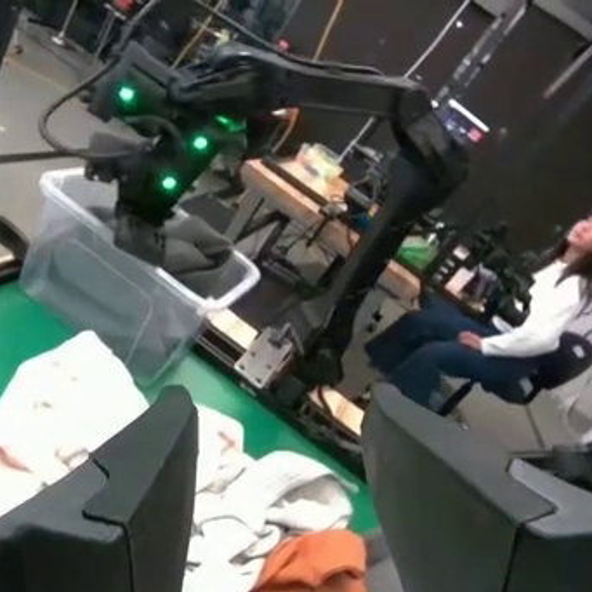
Check whether the orange towel at pixel (311,578) lies right of the TCP. True or false? Answer: true
Operator here: in the gripper camera, should I jog up or down to aim at the orange towel at pixel (311,578)? Answer: down
What advance is still needed to bring the fingertips level with the orange towel at pixel (311,578) (centimeters)? Answer: 25.5
